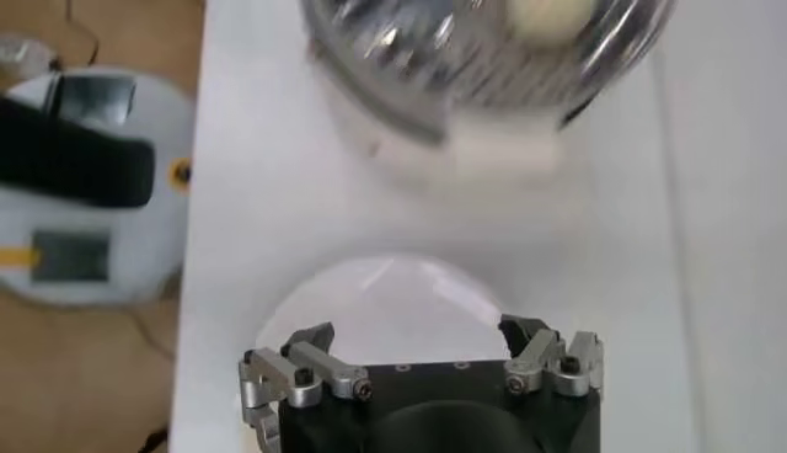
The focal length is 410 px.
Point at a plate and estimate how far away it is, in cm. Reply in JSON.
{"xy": [381, 302], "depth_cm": 45.3}
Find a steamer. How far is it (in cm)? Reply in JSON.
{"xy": [478, 62], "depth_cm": 36.0}
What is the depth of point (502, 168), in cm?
30.8
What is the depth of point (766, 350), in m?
0.497
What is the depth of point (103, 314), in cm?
113.5
